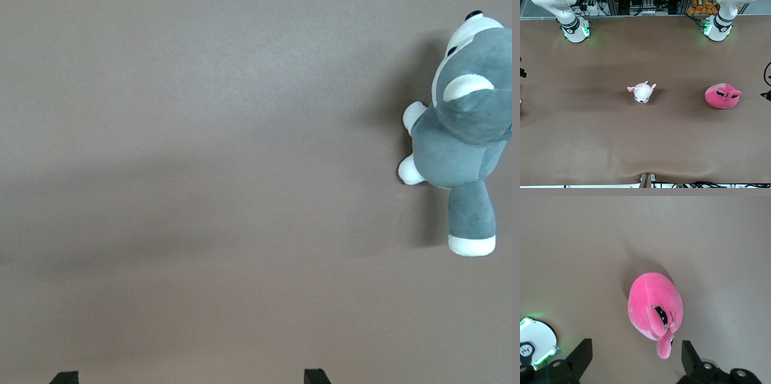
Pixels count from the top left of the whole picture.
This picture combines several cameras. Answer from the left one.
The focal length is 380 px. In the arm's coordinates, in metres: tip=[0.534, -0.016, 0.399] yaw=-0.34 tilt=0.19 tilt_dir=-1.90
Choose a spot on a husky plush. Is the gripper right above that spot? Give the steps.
Husky plush: at (468, 118)
Where the gripper would land: (205, 194)
Gap right in the picture ≈ 0.276 m
Gap up in the picture ≈ 0.103 m
Picture right, in the arm's axes = (cos(yaw), sin(yaw)) = (cos(-0.34), sin(-0.34)) = (0.943, -0.333)
Picture up, in the arm's axes = (-sin(yaw), cos(yaw)) = (0.333, 0.943)
Move = gap right × picture right + gap up × picture up = 0.276 × (0.943, -0.333) + 0.103 × (0.333, 0.943) = (0.295, 0.005) m
Target = tip + move = (0.534, -0.016) + (0.295, 0.005) = (0.829, -0.011) m
Distance to move = √(0.295² + 0.005²) = 0.295 m
Lined up (within 0.02 m)? 0.295 ≥ 0.02, so no
